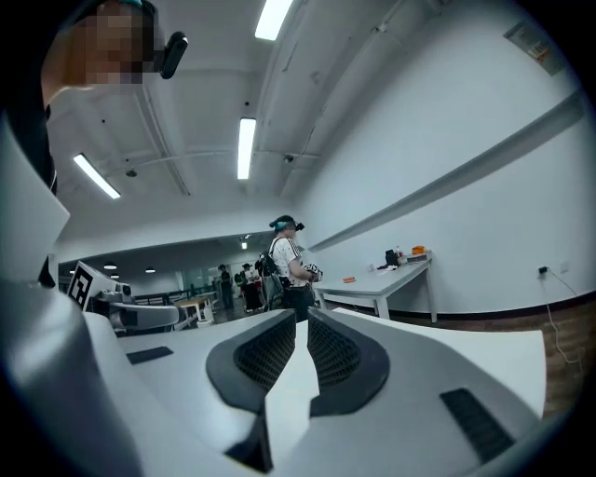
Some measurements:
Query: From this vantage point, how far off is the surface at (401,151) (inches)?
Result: Maybe 47.8 in.
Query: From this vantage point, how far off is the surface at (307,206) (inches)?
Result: Maybe 130.2 in.
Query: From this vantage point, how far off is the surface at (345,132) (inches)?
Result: Maybe 72.8 in.
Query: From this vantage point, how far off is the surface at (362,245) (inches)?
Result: Maybe 84.5 in.
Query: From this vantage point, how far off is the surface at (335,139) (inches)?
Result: Maybe 81.9 in.
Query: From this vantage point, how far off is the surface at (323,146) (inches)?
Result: Maybe 93.6 in.
